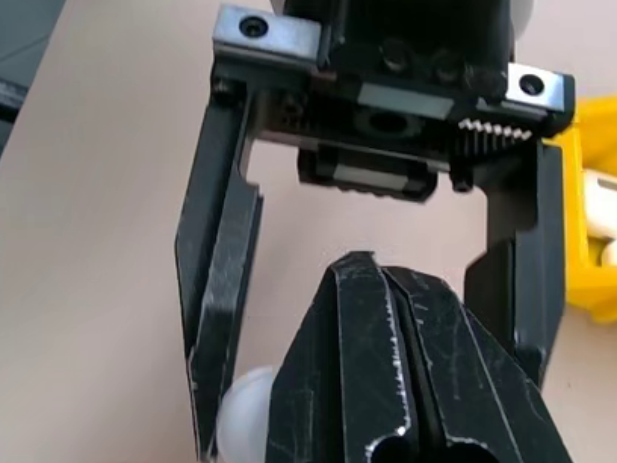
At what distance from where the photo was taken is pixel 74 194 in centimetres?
27.2

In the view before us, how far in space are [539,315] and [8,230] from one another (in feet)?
0.731

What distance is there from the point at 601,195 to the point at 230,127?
11.56 inches

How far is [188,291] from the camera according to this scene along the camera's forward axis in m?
0.111

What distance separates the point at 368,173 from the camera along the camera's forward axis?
15.1cm

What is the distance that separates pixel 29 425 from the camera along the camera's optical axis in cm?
23.3

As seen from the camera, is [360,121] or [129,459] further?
[129,459]

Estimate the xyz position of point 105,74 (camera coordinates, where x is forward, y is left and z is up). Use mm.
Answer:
(298, 100, 77)

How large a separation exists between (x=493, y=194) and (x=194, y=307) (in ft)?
0.256

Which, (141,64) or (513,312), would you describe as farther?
(141,64)

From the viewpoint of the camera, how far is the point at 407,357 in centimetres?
6.9

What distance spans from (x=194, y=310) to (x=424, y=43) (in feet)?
0.216

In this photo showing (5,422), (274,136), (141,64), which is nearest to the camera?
(274,136)

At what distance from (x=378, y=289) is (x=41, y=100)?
9.95 inches

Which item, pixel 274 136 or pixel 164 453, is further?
pixel 164 453

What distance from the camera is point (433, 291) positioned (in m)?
0.079

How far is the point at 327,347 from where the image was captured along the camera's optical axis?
0.070m

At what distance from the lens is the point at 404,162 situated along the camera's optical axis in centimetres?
14.7

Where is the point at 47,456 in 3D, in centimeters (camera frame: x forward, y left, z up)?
(23.2, 10.0, -8.7)

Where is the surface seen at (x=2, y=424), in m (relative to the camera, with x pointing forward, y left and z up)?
(0.231, 0.117, -0.074)

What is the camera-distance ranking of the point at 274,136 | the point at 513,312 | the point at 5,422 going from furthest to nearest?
1. the point at 5,422
2. the point at 274,136
3. the point at 513,312

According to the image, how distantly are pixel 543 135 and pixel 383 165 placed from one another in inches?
1.53

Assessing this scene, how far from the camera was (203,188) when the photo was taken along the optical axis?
0.119m
